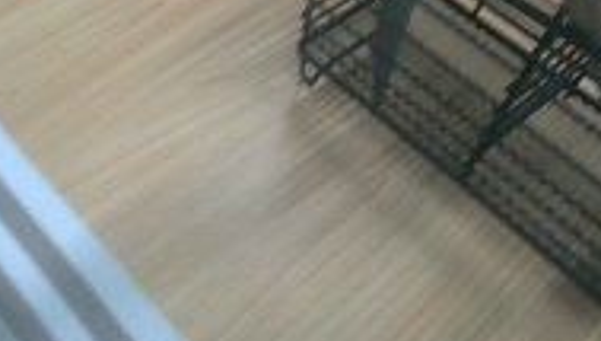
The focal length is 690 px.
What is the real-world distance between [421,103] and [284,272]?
0.112m

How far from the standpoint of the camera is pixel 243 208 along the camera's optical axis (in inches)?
11.88

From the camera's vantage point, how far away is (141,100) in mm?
328

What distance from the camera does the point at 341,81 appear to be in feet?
1.105

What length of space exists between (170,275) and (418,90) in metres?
0.152

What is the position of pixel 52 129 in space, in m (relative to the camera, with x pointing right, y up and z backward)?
(-0.117, 0.019, -0.314)

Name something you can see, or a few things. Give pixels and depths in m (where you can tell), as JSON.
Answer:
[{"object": "basket", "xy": [513, 52]}, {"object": "placemat", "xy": [84, 310], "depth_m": 0.270}]

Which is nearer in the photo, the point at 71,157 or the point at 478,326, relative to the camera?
the point at 478,326

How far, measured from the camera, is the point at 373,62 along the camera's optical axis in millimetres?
307

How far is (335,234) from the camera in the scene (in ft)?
0.982

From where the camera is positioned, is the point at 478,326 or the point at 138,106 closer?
the point at 478,326

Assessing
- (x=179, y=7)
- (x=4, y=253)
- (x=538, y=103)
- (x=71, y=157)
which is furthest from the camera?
(x=179, y=7)

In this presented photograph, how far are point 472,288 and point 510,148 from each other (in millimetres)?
75

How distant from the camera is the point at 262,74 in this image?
343mm

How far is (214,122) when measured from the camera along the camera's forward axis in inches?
12.78

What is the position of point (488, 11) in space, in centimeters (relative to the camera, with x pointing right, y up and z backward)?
(10.0, 8.7, -38.1)

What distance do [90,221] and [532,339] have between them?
0.186 m

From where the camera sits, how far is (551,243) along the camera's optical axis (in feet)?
1.006
